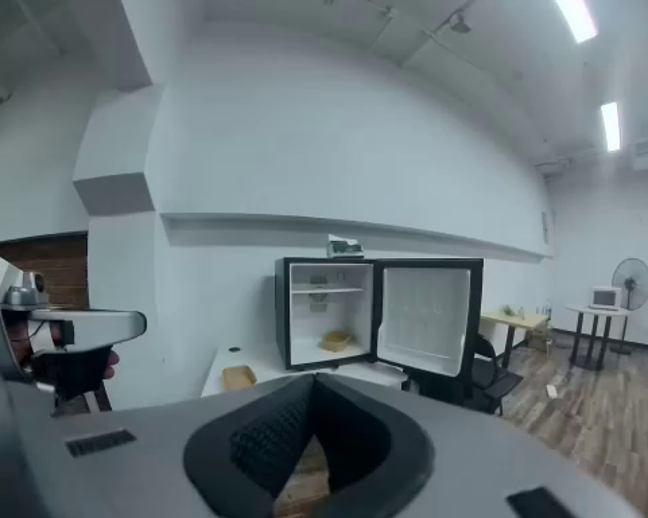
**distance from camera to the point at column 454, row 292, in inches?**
25.4 inches

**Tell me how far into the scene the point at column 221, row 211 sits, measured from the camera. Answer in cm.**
93.0 centimetres

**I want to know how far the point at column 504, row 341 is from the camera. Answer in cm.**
207.9 centimetres

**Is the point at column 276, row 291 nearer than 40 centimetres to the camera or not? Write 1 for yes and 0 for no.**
0

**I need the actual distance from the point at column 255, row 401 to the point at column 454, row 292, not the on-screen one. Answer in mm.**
763 millimetres

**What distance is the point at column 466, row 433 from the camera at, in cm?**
4.5 centimetres

